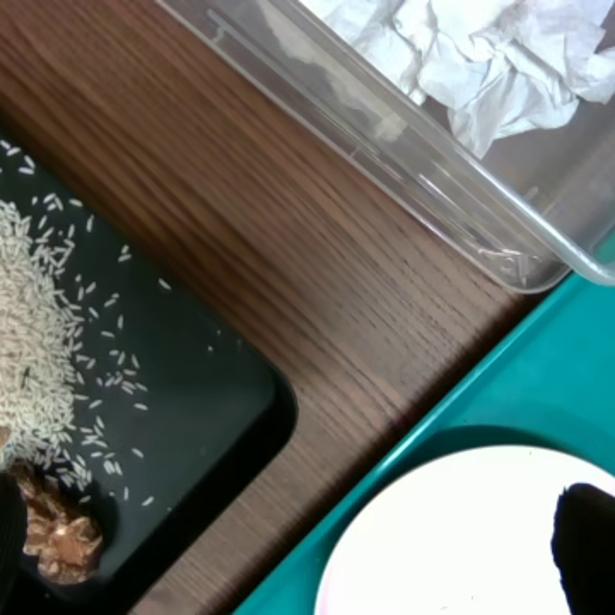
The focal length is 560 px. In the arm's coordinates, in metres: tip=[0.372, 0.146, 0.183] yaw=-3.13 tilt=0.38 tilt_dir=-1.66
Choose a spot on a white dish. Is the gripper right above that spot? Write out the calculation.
White dish: pixel (445, 547)
Going straight down, the gripper lands at: (275, 346)
Offset right in the image ~ 0.090 m
Offset up in the image ~ -0.106 m
Image right, in the arm's axes = (cos(yaw), sin(yaw)) = (cos(-3.13), sin(-3.13)) = (-1.000, -0.012)
Image up, in the arm's axes = (-sin(yaw), cos(yaw)) = (0.012, -1.000)
Move = offset right * image right + offset up * image up = 0.090 * (-1.000, -0.012) + (-0.106) * (0.012, -1.000) = (-0.091, 0.105) m
New position = tip + move = (0.372, 0.146) + (-0.091, 0.105) = (0.281, 0.251) m
Distance to move = sqrt((-0.091)**2 + 0.105**2) = 0.139 m
Lined up (within 0.02 m)? 0.139 >= 0.02, so no
